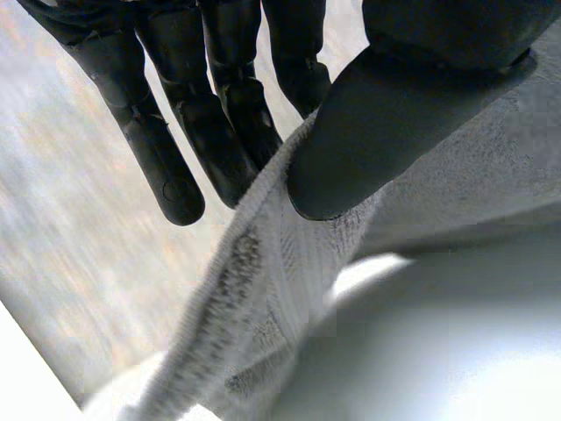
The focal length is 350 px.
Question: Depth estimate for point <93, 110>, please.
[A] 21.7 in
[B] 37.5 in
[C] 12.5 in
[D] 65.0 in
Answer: [A] 21.7 in

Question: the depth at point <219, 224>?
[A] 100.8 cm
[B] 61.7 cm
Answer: [B] 61.7 cm

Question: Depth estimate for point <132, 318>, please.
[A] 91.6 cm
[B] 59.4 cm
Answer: [B] 59.4 cm

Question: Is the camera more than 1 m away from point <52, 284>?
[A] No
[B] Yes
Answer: [A] No

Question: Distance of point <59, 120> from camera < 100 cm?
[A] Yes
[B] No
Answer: [A] Yes

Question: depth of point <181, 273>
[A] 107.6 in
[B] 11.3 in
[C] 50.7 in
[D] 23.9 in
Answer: [D] 23.9 in

